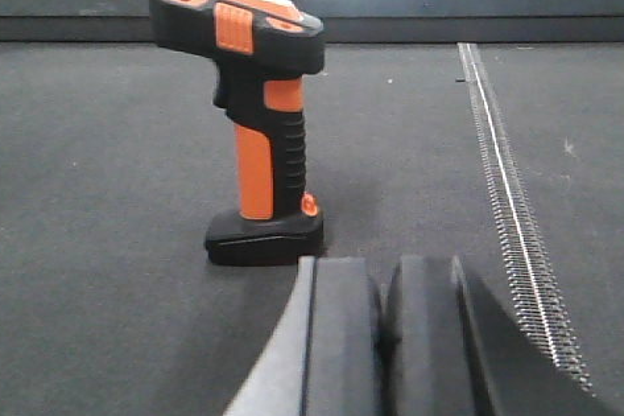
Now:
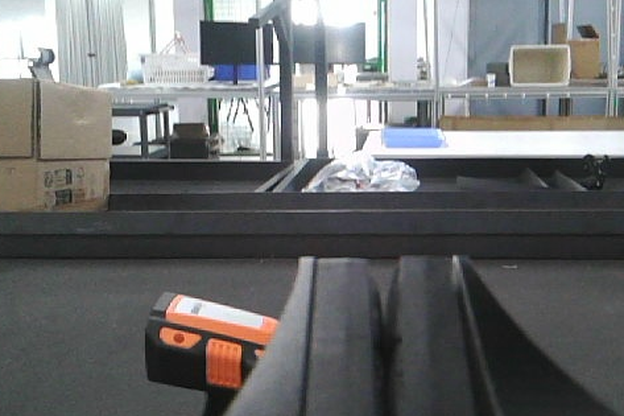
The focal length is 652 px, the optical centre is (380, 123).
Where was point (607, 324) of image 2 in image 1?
[622, 87]
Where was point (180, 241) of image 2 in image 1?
hidden
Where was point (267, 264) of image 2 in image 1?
hidden
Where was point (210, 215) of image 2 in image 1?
out of view
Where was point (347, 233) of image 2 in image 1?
[357, 16]
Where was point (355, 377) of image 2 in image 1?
on the gripper
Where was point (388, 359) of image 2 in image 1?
on the gripper
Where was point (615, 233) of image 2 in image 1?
out of view
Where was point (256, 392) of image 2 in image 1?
on the gripper
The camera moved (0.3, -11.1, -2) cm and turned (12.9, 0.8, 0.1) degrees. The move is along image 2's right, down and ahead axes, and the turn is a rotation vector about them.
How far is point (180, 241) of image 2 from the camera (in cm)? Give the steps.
In image 1: hidden, so can't triangulate
Estimated depth ~ 106.3 cm
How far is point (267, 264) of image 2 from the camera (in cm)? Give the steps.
In image 1: hidden, so can't triangulate
Estimated depth ~ 102.9 cm
